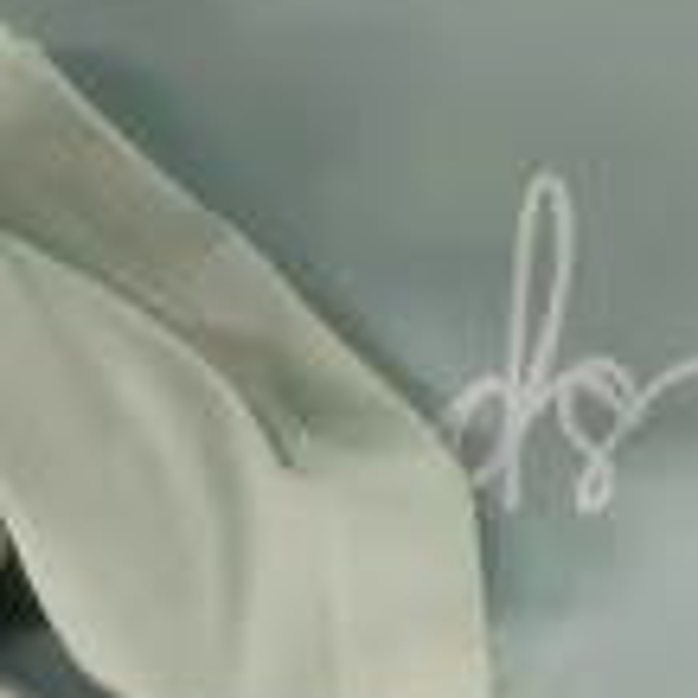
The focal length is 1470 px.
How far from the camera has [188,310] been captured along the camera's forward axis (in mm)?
225

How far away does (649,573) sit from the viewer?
8.12 inches

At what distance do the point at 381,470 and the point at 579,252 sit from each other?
0.152 feet

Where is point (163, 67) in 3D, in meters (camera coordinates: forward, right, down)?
(0.219, -0.027, -0.040)

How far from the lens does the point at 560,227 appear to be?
0.647 feet

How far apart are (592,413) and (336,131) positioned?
53mm

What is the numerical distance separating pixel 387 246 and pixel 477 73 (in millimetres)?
28

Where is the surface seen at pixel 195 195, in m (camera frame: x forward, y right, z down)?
(0.225, -0.023, -0.023)

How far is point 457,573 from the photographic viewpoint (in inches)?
8.64

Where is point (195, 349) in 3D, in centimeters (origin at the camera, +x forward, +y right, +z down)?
(22.5, -2.3, 0.0)

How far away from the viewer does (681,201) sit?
188 mm

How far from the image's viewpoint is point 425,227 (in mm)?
207

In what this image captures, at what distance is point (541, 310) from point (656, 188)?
2.3cm

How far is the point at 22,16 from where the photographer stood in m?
0.229

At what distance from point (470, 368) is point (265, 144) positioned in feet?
0.143

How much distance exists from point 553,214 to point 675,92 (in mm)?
22

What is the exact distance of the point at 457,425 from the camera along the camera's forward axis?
0.703ft

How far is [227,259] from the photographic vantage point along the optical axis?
0.728ft
